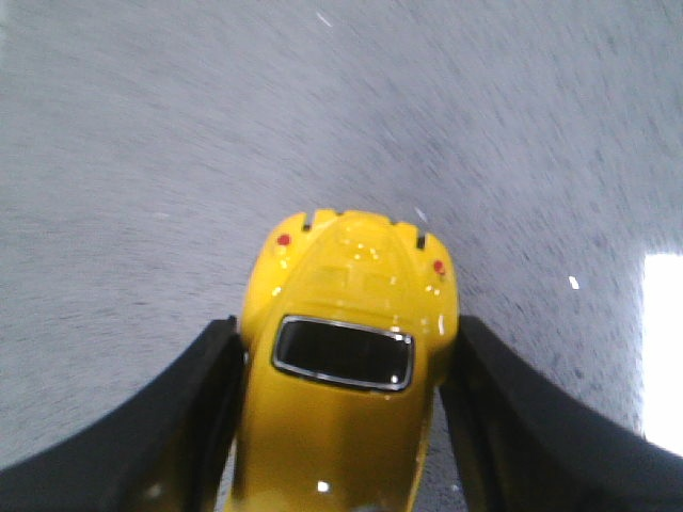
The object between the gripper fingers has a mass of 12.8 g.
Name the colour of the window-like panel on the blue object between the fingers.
Black, but the object is yellow.
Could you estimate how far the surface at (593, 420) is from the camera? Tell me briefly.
In this image, the depth of the surface at (593, 420) is roughly 7.6 cm.
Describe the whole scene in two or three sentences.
A yellow, rounded object that looks like a toy car sits between two dark gripper fingers. It has a black window-like panel and small red spots. Behind it is a grey, speckled surface with a bright white patch at the right edge.
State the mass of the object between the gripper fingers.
Its mass is 12.8 g.
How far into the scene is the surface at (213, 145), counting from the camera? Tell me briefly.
From where the picture was taken, the surface at (213, 145) is about 37.9 cm away.
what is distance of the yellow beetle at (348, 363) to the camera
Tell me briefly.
Measured from the camera, the yellow beetle at (348, 363) is 9.7 cm away.
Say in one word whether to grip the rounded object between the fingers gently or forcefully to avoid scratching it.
Gently
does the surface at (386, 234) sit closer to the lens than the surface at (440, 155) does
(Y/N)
Y
